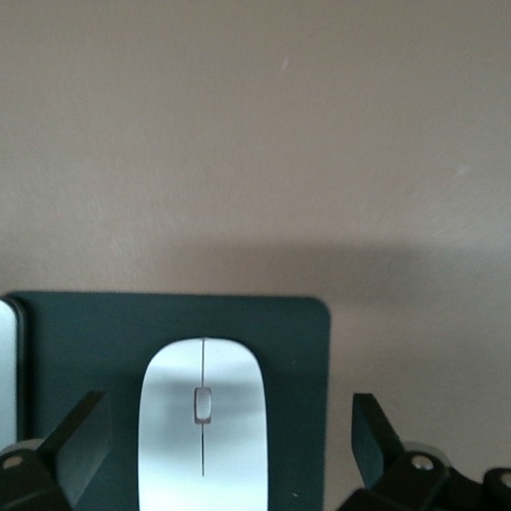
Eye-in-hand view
Input: How far ahead of your fingertips is the white mouse at column 202, row 427, counting only the way the gripper faces?
Output: 2.5 centimetres
Input: Relative to the gripper, how far over to the left or right is the white mouse at column 202, row 427?
Output: 1.5 centimetres to the left
Input: In this camera frame, is the white mouse at column 202, row 427 above or below where the gripper is pointing, i.e. should it move up or down?
Output: down
